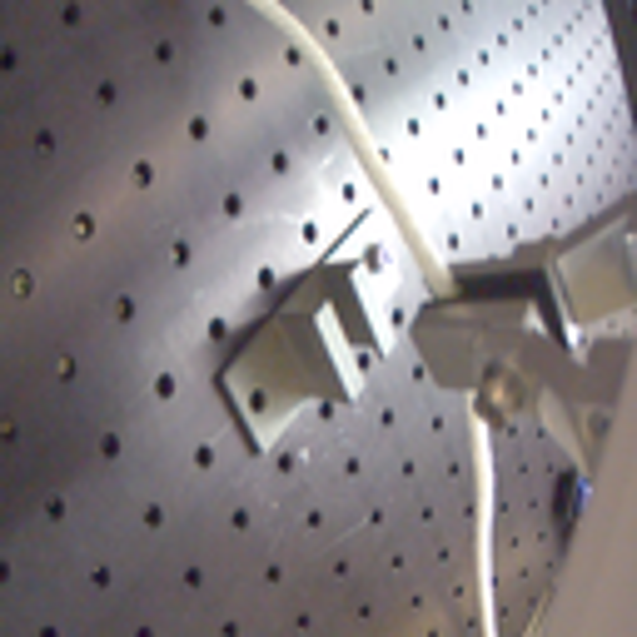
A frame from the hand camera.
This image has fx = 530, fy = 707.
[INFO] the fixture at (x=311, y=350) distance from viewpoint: 18.6 centimetres.
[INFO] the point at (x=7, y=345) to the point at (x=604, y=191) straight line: 39.3 centimetres.
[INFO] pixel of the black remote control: Not in this picture.
